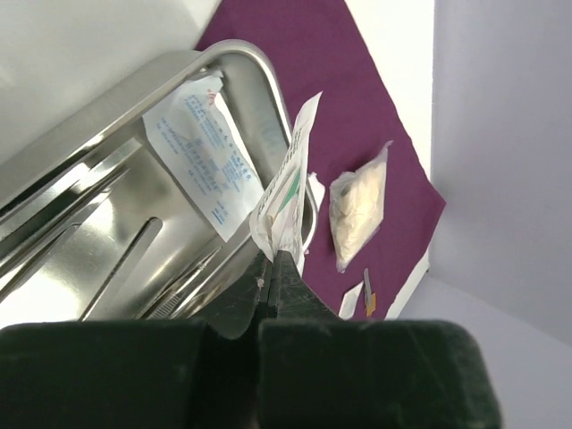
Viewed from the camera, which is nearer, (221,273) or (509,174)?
(221,273)

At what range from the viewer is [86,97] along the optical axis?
15.1cm

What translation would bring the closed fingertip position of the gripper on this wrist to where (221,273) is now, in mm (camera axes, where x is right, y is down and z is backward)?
(-43, 24, -107)

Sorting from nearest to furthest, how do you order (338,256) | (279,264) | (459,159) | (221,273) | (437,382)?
(437,382)
(279,264)
(221,273)
(338,256)
(459,159)

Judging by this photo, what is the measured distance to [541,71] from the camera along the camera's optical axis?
353mm

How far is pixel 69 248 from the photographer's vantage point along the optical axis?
17.0 cm

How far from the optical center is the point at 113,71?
15.5 centimetres

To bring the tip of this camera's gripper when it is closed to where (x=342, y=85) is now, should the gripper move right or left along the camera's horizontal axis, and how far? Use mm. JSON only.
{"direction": "right", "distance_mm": 51}

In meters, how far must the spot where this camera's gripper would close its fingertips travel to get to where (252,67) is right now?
0.09

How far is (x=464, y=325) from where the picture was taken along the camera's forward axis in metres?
0.78

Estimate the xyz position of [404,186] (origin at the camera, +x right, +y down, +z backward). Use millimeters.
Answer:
(162, -46, -488)

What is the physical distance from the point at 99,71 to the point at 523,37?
38.3 centimetres

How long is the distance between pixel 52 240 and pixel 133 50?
96mm

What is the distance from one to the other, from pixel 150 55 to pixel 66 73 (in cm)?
3.9

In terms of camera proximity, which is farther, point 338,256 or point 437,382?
point 338,256

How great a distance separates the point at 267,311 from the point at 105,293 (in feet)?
0.48

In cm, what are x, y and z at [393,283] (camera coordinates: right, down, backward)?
(19.1, 11.6, -63.3)

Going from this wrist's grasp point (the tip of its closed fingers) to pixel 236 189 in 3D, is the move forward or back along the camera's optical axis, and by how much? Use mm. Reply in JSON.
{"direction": "forward", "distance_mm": 77}

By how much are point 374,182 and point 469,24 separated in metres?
0.20

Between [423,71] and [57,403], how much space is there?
0.45m

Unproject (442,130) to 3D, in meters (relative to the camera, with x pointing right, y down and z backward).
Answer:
(0.221, -0.128, -0.498)

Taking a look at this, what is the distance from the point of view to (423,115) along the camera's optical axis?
45.4 cm

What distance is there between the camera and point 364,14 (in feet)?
0.91

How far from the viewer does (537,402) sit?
667mm

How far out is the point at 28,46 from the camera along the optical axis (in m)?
0.13

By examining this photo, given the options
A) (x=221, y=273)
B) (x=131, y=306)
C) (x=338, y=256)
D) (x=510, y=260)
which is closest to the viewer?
(x=131, y=306)
